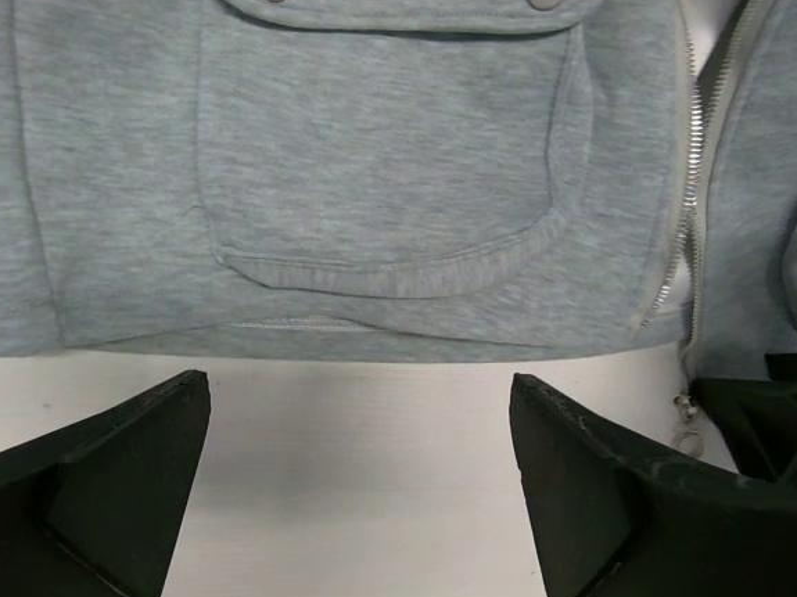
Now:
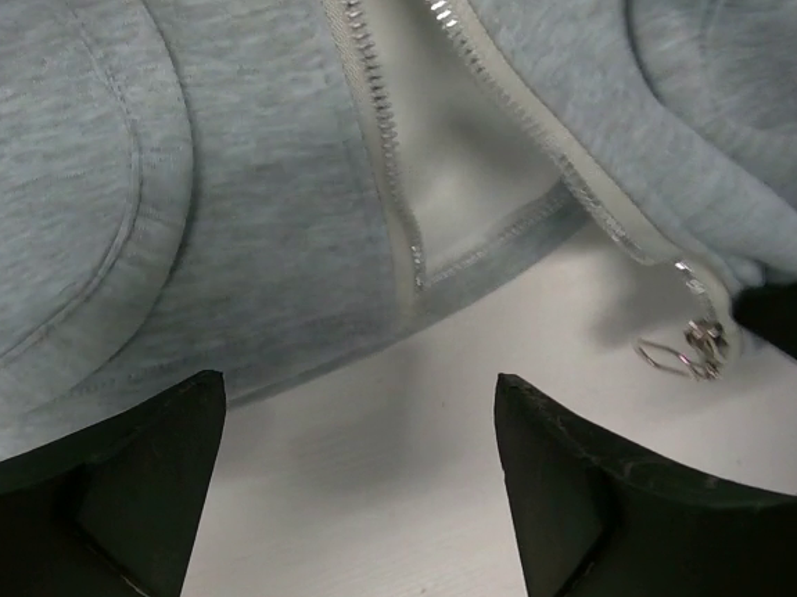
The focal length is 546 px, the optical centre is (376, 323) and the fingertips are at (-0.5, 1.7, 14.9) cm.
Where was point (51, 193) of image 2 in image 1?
[496, 184]
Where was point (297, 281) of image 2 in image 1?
[590, 286]
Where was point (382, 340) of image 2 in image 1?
[609, 345]
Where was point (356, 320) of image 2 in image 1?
[604, 327]
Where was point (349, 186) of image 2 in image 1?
[646, 242]
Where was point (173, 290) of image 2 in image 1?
[532, 263]
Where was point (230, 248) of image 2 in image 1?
[567, 252]
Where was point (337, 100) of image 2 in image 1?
[663, 194]
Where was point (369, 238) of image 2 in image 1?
[639, 276]
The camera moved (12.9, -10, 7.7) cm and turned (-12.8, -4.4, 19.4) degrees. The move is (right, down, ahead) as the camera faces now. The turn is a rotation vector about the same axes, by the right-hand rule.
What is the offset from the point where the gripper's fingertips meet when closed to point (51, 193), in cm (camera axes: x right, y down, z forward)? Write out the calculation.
In image 1: (496, 184)
Lens distortion: small
Without the rotation = (496, 184) rotated by (12.8, 4.4, -19.4) degrees = (472, -3)
Parallax in x = 472 − 51 = 421 px
Pixels from centre = 472 − 376 = 96 px
Depth = (focal length × move right − pixels from centre × move ahead) / parallax = (546 × 12.9 − 96 × 7.7) / 421 = (7043.4 − 739.2) / 421 = 6304.2 / 421 = 15.0 cm
Right of the camera = (x − centre x) × depth / focal length = (51 − 376) × 15.0 / 546 = -8.9 cm
Down from the camera = (y − centre y) × depth / focal length = (193 − 323) × 15.0 / 546 = -3.6 cm
From the fingertips = (right, down, depth) − fingertips = (-8.9, -3.6, 15.0) − (-0.5, 1.7, 14.9) = (-8.4, -5.3, 0.1) cm
Would the fingertips close on that exact spot? no
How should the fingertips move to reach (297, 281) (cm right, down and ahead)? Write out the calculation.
In image 1: (590, 286)
Lens distortion: small
Without the rotation = (590, 286) rotated by (12.8, 4.4, -19.4) degrees = (605, 74)
Parallax in x = 605 − 297 = 308 px
Pixels from centre = 605 − 376 = 229 px
Depth = (focal length × move right − pixels from centre × move ahead) / parallax = (546 × 12.9 − 229 × 7.7) / 308 = (7043.4 − 1763.3) / 308 = 5280.1 / 308 = 17.1 cm
Right of the camera = (x − centre x) × depth / focal length = (297 − 376) × 17.1 / 546 = -2.5 cm
Down from the camera = (y − centre y) × depth / focal length = (281 − 323) × 17.1 / 546 = -1.3 cm
From the fingertips = (right, down, depth) − fingertips = (-2.5, -1.3, 17.1) − (-0.5, 1.7, 14.9) = (-2.0, -3.0, 2.2) cm
Would the fingertips close on that exact spot? no
